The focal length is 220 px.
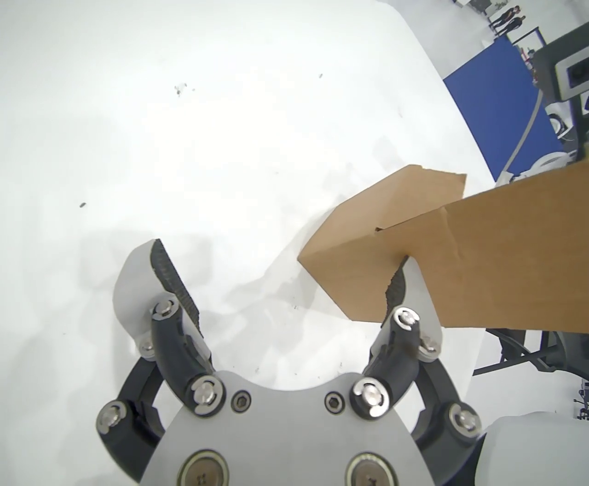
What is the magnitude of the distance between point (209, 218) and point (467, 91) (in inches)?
59.81

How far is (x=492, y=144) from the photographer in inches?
41.65

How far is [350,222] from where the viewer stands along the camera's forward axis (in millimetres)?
157

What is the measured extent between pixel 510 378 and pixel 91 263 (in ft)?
10.13

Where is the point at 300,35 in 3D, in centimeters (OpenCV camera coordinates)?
(1.7, -26.0, 25.5)

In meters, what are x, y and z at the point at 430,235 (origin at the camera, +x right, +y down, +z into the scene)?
(0.070, -0.007, 0.105)

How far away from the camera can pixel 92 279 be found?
0.12 metres

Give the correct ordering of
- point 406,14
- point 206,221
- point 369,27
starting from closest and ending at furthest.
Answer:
point 206,221 → point 369,27 → point 406,14

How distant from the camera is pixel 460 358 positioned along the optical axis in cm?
28.9

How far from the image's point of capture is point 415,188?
13.9cm

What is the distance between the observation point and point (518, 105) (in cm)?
91.5

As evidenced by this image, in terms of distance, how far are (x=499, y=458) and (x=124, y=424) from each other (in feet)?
1.56

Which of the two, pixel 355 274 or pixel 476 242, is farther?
pixel 355 274

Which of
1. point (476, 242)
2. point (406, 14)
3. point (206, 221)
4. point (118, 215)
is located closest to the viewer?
point (476, 242)

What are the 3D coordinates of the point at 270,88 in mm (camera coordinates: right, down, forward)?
(-16, -159, 213)

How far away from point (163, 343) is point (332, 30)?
1.379 feet

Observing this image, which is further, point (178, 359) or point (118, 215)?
point (118, 215)

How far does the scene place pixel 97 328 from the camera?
0.372ft

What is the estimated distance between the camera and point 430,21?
295.6cm

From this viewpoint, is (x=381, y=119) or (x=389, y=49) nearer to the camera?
(x=381, y=119)

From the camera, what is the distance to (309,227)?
7.93 inches

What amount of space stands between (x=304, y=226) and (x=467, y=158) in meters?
0.48

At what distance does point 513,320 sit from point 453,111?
0.56m
